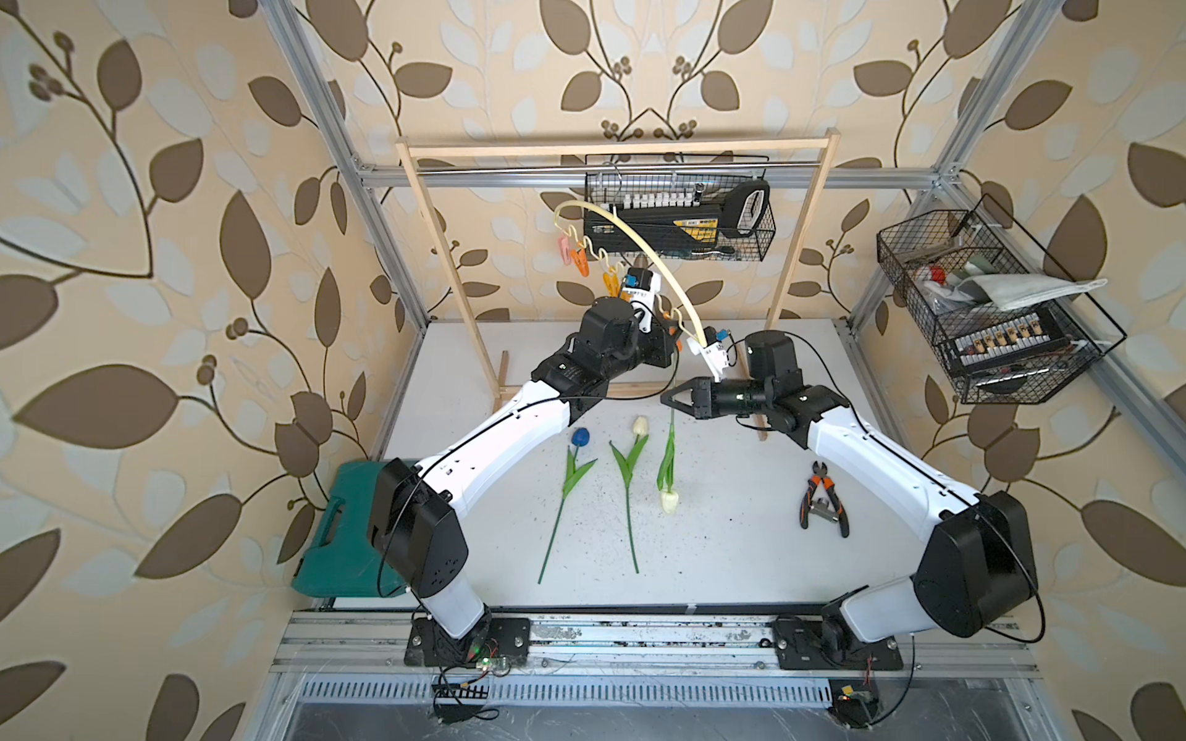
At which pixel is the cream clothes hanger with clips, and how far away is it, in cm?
(672, 312), 71.0 cm
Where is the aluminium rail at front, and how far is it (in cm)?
(313, 644), 76.6 cm
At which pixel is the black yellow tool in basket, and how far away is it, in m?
(707, 232), 0.847 m
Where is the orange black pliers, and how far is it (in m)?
(820, 472), 0.949 m
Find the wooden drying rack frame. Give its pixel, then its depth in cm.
(831, 138), 62.5 cm
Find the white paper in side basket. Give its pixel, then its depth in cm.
(1005, 291), 65.1 cm
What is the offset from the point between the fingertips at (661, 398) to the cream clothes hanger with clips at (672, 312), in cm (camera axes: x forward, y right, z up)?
-7.2, 0.9, 14.0
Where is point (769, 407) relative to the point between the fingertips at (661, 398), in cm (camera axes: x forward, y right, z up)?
-14.6, 13.5, -0.2
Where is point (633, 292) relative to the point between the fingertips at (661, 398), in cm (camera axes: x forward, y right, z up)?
-11.3, -5.4, 16.4
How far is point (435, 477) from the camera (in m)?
0.461
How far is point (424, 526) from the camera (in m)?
0.428
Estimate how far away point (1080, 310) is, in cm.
67.0
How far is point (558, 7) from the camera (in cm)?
73.6
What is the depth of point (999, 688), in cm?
73.4
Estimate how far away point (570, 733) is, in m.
0.684
